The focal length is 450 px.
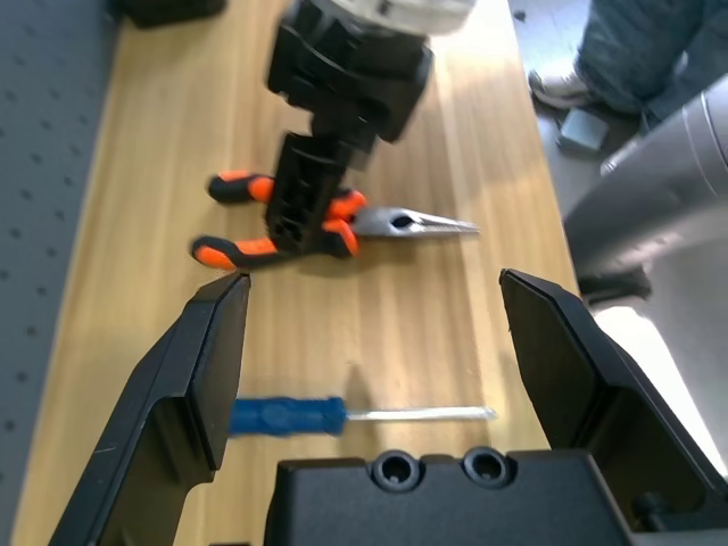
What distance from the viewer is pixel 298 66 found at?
6.89 inches

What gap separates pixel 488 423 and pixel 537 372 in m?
0.116

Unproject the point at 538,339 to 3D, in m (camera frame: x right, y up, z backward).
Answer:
(0.042, -0.015, -0.108)

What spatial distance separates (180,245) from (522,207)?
0.679 feet

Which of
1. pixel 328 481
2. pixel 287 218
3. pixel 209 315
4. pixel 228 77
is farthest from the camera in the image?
pixel 228 77

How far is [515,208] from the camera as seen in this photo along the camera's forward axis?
0.251 m

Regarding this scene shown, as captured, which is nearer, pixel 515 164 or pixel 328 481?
pixel 328 481

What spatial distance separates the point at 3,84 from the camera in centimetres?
24.6

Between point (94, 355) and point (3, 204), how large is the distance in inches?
3.71

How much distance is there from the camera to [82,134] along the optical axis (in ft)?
0.995

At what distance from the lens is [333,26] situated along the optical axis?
165 mm

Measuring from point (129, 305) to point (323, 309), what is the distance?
0.120 meters

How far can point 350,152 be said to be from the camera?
19.8 centimetres

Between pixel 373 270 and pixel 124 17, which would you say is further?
pixel 124 17

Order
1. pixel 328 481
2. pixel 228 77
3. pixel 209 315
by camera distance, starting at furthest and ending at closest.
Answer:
pixel 228 77 > pixel 209 315 > pixel 328 481

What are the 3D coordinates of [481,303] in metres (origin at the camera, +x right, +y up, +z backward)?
(0.062, -0.014, -0.235)

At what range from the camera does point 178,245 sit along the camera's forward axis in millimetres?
280

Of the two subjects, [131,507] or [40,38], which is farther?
[40,38]

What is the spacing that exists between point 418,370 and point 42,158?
0.830 feet

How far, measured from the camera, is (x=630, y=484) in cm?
8.1

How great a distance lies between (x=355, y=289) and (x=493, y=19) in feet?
0.716

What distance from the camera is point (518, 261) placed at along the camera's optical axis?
0.786ft

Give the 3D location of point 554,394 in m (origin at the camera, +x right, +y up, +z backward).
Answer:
(0.043, -0.026, -0.099)
